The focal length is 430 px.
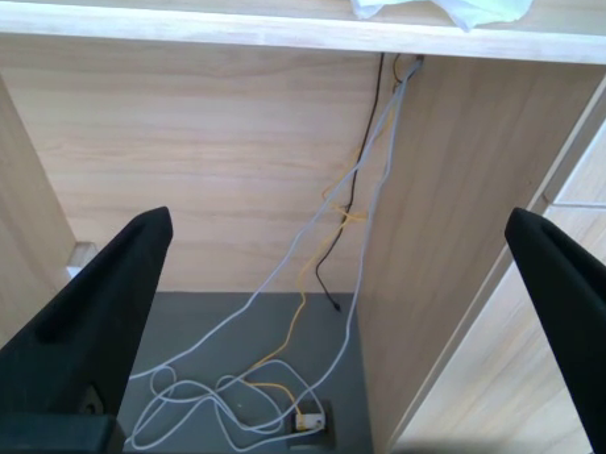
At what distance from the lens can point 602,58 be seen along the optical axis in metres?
0.28

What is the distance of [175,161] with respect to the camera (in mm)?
938

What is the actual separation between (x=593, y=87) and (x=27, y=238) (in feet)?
3.10

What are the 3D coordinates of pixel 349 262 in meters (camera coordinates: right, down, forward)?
(0.122, 0.094, 1.151)

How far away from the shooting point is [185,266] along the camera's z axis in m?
1.17

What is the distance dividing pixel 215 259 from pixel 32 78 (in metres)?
0.55

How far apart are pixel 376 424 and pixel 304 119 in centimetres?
67.7

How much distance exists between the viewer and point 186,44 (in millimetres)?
771

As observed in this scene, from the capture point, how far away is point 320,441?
3.280 ft

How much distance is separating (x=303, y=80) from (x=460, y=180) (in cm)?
37.7

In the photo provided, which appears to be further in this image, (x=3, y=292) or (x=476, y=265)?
(x=3, y=292)

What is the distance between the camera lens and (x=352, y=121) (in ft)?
2.86

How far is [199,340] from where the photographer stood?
45.02 inches

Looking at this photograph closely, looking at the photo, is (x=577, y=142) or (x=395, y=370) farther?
(x=395, y=370)

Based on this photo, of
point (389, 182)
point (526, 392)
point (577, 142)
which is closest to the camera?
point (577, 142)

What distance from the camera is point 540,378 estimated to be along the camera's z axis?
617mm

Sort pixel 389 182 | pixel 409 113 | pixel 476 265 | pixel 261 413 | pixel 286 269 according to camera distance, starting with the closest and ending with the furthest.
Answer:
pixel 476 265 < pixel 409 113 < pixel 389 182 < pixel 261 413 < pixel 286 269

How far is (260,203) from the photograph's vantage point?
39.97 inches

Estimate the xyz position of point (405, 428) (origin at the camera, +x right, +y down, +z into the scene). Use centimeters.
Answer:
(17.9, 35.3, 76.8)

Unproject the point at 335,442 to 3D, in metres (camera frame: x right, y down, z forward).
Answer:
(0.074, 0.491, 1.000)

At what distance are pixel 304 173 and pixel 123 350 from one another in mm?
871

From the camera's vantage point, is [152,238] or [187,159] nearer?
[152,238]

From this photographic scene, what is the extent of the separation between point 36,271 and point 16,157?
231mm
